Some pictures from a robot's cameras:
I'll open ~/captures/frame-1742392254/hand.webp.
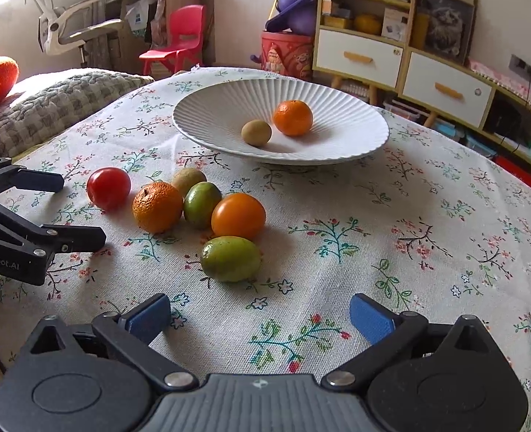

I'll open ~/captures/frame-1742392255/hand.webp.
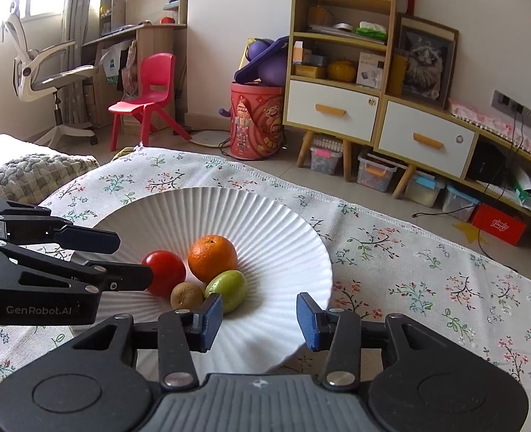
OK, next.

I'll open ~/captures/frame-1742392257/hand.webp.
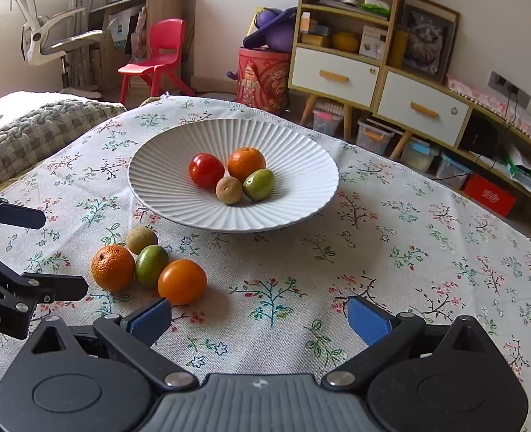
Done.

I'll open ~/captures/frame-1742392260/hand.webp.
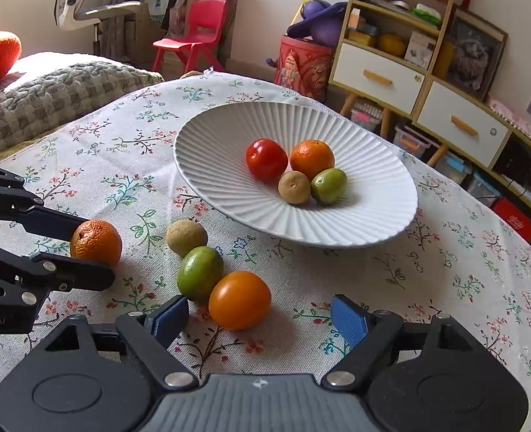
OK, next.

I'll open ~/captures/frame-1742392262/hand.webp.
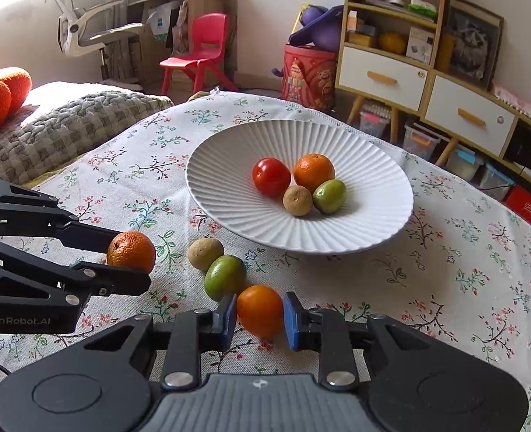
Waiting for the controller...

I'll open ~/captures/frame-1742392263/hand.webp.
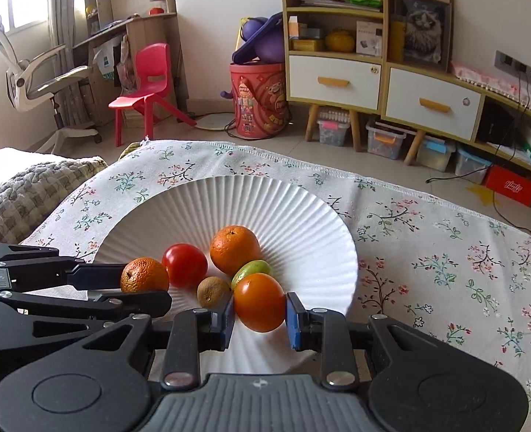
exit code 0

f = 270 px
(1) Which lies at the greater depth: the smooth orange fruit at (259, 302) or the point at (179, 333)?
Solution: The smooth orange fruit at (259, 302)
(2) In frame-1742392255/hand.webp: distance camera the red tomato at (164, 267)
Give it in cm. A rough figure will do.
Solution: About 20 cm
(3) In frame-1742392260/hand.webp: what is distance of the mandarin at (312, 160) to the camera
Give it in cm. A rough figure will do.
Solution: About 23 cm
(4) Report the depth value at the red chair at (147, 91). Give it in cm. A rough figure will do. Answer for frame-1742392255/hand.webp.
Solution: About 132 cm
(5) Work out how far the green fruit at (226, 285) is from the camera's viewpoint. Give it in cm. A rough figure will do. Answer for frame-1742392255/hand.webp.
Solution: About 19 cm
